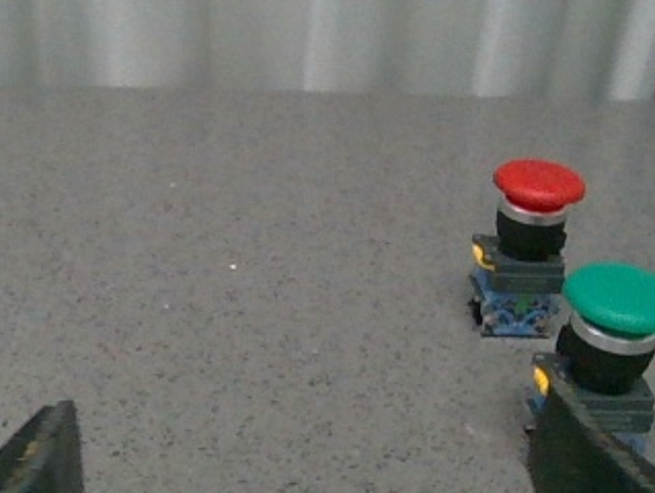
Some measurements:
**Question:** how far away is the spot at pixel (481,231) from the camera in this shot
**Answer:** approximately 48.9 cm

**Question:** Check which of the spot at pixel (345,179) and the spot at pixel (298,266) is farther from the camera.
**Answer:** the spot at pixel (345,179)

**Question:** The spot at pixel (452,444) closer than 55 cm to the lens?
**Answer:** yes

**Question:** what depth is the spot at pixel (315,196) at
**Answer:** approximately 51.1 cm

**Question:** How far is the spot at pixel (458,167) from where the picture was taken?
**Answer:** approximately 57.1 cm

